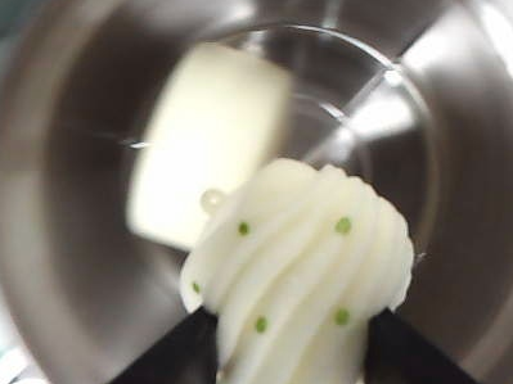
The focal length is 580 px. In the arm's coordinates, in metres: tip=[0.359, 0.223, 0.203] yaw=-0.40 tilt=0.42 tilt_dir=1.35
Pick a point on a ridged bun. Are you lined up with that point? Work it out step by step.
Ridged bun: pixel (297, 311)
Where the gripper would land: (292, 318)
Gap right in the picture ≈ 0.002 m
Gap up in the picture ≈ 0.005 m
Picture right, in the arm's axes = (cos(yaw), sin(yaw)) = (cos(-0.40), sin(-0.40)) = (0.921, -0.389)
Picture up, in the arm's axes = (-sin(yaw), cos(yaw)) = (0.389, 0.921)
Move = gap right × picture right + gap up × picture up = 0.002 × (0.921, -0.389) + 0.005 × (0.389, 0.921) = (0.004, 0.004) m
Goal = tip + move = (0.359, 0.223) + (0.004, 0.004) = (0.363, 0.227) m
Length of the move = √(0.004² + 0.004²) = 0.006 m
Lined up (within 0.02 m)? 0.006 < 0.02, so yes
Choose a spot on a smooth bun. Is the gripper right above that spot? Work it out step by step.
Smooth bun: pixel (207, 143)
Where the gripper would land: (292, 318)
Gap right in the picture ≈ -0.026 m
Gap up in the picture ≈ 0.041 m
Picture right, in the arm's axes = (cos(yaw), sin(yaw)) = (cos(-0.40), sin(-0.40)) = (0.921, -0.389)
Picture up, in the arm's axes = (-sin(yaw), cos(yaw)) = (0.389, 0.921)
Move = gap right × picture right + gap up × picture up = -0.026 × (0.921, -0.389) + 0.041 × (0.389, 0.921) = (-0.008, 0.048) m
Goal = tip + move = (0.359, 0.223) + (-0.008, 0.048) = (0.351, 0.271) m
Length of the move = √((-0.008)² + 0.048²) = 0.049 m
Lined up (within 0.02 m)? 0.049 ≥ 0.02, so no
